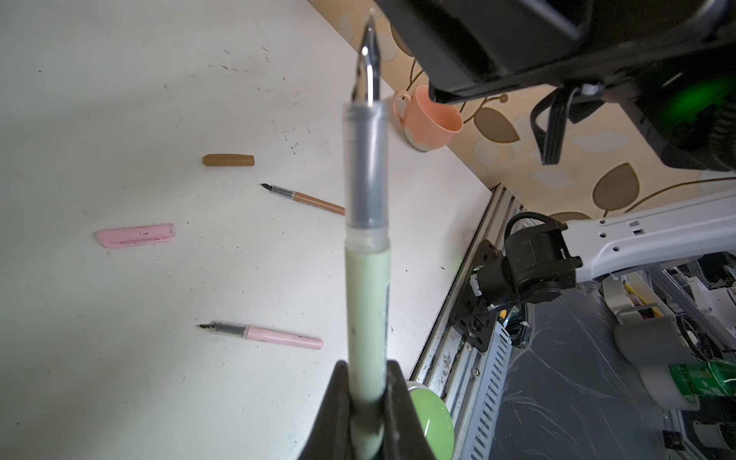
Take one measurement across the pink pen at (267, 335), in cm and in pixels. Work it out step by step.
Physical size ≈ 12.1 cm
Opposite edges: (201, 324), (322, 345)
Apparent size = √((322 − 201)² + (345 − 324)²) = 123 px
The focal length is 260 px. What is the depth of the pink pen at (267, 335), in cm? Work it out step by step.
Depth = focal length × physical size ÷ apparent size = 260 × 12.1 ÷ 123 = 25.6 cm
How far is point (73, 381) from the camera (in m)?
0.198
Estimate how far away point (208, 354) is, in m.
0.242
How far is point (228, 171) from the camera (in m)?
0.330
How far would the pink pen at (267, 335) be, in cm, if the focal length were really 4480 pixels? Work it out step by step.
Depth = focal length × physical size ÷ apparent size = 4480 × 12.1 ÷ 123 = 440.7 cm
